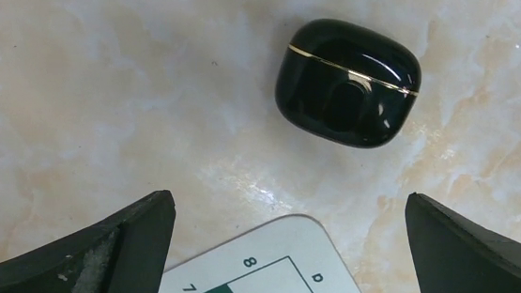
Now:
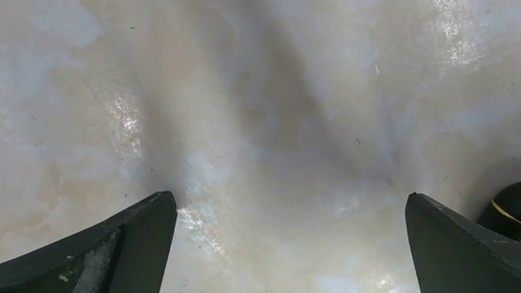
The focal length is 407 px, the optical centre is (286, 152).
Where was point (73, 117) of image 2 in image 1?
[13, 127]
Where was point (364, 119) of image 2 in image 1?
[209, 43]
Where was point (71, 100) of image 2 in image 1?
[5, 114]
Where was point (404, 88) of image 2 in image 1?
[226, 3]
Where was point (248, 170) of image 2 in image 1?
[145, 120]
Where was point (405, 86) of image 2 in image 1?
[226, 1]
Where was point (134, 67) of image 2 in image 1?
[31, 73]
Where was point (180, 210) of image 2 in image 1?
[115, 171]
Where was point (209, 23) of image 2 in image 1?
[61, 19]
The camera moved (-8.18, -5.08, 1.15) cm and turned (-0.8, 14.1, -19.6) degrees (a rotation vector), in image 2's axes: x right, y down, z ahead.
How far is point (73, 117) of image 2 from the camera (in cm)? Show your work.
Match in image 1: (13, 127)
Lens distortion: small
With the camera's turn undone = (13, 127) rotated by (0.8, -14.1, 19.6) degrees = (-130, -16)
Shift in x = -130 - 73 = -203 px
Pixels from centre = -130 - 286 = -416 px
Depth = (focal length * move right - pixels from centre * move ahead) / shift = (407 * (-8.18) - (-416) * 1.15) / (-203) = (-3329.26 - (-478.4)) / (-203) = -2850.86 / (-203) = 14.0 cm
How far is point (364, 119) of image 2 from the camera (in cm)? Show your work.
Match in image 1: (209, 43)
Lens distortion: small
With the camera's turn undone = (209, 43) rotated by (0.8, -14.1, 19.6) degrees = (146, -10)
Shift in x = 146 - 364 = -218 px
Pixels from centre = 146 - 286 = -140 px
Depth = (focal length * move right - pixels from centre * move ahead) / shift = (407 * (-8.18) - (-140) * 1.15) / (-218) = (-3329.26 - (-161)) / (-218) = -3168.26 / (-218) = 14.5 cm
